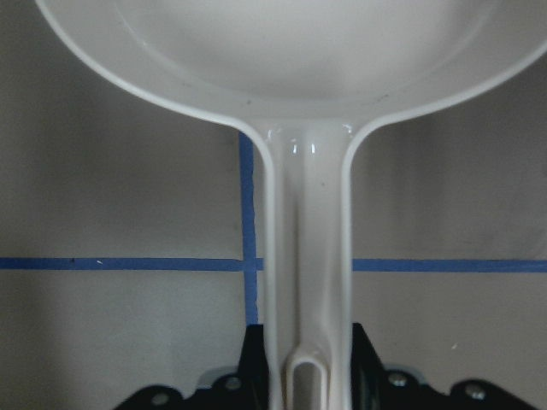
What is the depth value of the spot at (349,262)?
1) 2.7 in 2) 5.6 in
2) 5.6 in
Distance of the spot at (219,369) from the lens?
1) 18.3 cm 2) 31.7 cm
2) 31.7 cm
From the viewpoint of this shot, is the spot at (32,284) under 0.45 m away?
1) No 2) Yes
2) Yes
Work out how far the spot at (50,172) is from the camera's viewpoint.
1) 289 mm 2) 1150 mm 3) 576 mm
1) 289 mm
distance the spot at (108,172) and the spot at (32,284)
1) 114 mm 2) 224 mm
1) 114 mm
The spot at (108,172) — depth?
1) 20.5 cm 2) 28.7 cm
2) 28.7 cm
